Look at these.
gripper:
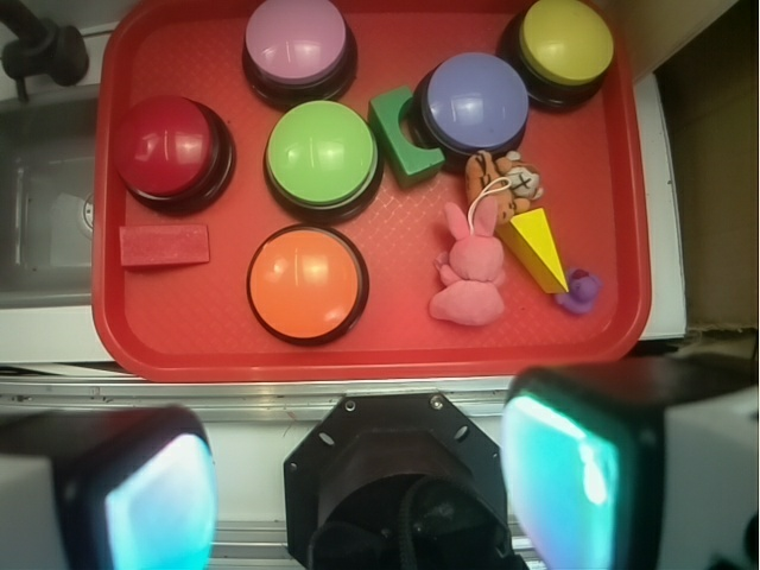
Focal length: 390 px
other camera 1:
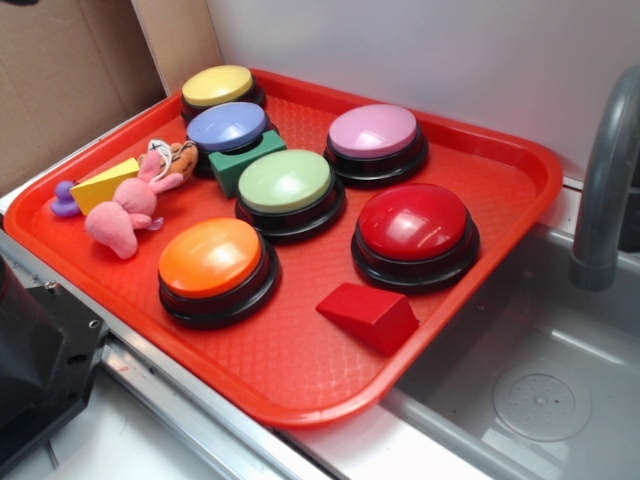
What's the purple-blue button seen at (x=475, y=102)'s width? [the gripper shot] Approx. 2.9 in
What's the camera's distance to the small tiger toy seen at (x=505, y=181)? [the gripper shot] Approx. 10.4 in
